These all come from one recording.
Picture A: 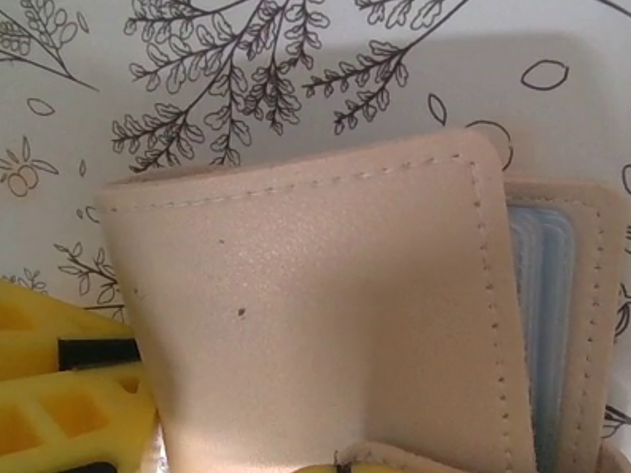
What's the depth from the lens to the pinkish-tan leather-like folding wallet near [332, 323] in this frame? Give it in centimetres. 9.1 centimeters
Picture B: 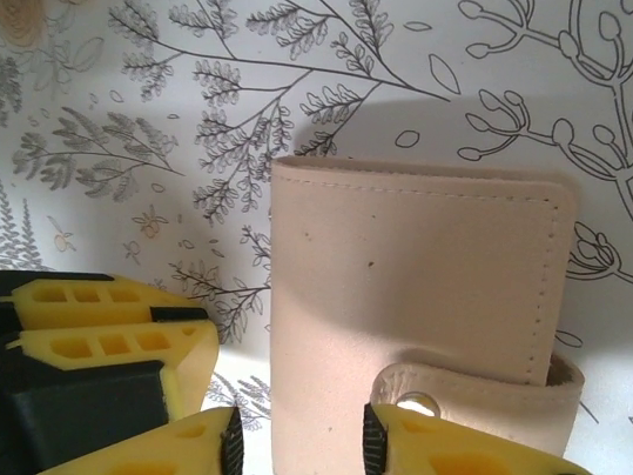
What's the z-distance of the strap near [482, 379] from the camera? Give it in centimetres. 9.6 centimeters
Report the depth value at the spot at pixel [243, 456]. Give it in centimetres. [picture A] 10.5 centimeters
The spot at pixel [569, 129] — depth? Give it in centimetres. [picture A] 9.0 centimeters
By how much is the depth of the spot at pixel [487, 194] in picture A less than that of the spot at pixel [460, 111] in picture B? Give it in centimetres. 3.1 centimeters
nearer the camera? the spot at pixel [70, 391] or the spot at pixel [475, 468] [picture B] The spot at pixel [475, 468]
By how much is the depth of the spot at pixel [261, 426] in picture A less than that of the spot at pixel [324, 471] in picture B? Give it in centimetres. 2.9 centimeters
